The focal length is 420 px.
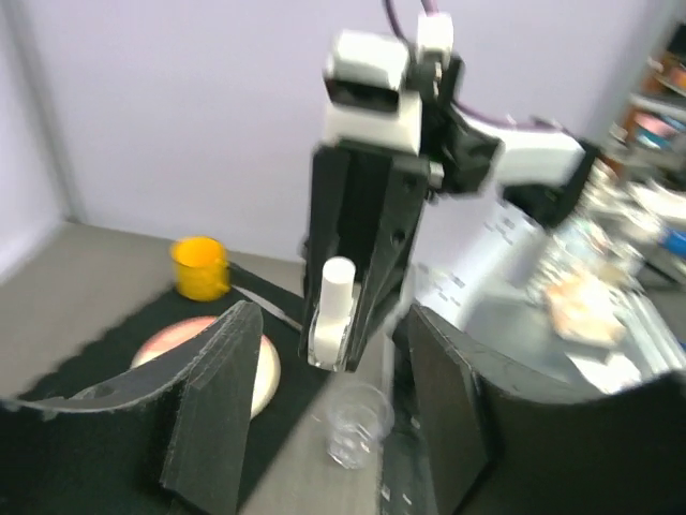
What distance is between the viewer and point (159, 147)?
822 mm

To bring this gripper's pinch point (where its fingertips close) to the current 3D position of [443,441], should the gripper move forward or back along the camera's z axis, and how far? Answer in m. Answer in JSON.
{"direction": "back", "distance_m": 0.050}

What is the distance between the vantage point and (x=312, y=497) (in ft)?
1.739

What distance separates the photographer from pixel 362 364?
702 millimetres

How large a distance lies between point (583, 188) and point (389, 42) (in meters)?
0.412

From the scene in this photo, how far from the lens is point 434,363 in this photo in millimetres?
106

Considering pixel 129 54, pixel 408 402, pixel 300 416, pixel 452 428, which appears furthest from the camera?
pixel 129 54

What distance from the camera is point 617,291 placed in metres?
0.907

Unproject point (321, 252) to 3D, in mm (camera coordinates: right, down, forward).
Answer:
(-14, -4, 252)

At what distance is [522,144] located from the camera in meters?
0.420

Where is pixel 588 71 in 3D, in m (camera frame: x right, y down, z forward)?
(0.386, -0.296, 0.655)

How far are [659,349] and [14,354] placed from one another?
113.2 centimetres

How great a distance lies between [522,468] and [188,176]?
88.5cm

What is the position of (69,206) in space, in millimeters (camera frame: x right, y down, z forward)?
(-605, -117, 917)

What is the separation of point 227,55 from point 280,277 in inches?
16.17

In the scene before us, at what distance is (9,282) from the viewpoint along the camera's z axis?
744 mm

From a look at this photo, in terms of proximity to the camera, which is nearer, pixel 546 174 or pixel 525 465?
pixel 525 465

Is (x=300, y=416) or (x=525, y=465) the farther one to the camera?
(x=300, y=416)

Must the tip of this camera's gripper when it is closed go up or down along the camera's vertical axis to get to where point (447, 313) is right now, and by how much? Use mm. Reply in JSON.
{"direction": "down", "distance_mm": 55}

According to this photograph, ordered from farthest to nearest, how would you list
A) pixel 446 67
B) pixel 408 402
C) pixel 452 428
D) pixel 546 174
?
pixel 408 402 → pixel 546 174 → pixel 446 67 → pixel 452 428

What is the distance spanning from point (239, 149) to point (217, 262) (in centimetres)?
23.0

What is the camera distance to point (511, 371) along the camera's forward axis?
0.273 feet

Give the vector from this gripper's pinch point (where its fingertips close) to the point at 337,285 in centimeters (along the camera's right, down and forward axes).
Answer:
(0.0, -0.6, 5.5)

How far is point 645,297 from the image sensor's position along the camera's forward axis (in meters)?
0.941

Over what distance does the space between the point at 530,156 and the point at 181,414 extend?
452 mm

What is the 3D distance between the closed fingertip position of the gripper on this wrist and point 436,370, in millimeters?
52

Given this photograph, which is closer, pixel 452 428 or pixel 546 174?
pixel 452 428
